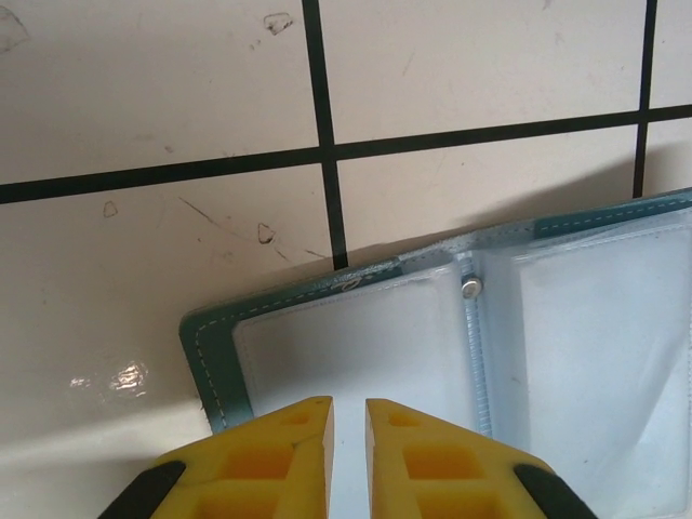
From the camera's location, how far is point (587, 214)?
0.118 meters

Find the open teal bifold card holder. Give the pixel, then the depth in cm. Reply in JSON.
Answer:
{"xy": [211, 357], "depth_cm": 10.8}

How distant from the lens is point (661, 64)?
127 mm

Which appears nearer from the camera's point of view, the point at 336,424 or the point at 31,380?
the point at 31,380

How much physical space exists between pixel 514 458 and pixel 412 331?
0.179 feet

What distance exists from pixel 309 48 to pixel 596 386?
122 mm

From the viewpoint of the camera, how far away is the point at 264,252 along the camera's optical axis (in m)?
0.107

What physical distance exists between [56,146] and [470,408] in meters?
0.127

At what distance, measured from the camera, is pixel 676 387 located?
0.132 metres

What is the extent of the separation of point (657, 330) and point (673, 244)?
0.086 feet

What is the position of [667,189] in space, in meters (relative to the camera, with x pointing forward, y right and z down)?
(0.138, 0.106, -0.024)

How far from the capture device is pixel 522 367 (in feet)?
0.390

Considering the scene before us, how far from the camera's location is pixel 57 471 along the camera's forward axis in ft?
0.346

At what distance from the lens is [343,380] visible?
0.384 feet

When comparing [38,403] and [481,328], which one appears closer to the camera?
[38,403]

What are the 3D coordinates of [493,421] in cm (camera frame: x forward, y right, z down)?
(13.4, 4.7, 5.0)

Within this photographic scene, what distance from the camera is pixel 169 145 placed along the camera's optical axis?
0.315 feet

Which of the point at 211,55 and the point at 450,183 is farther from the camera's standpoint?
the point at 450,183
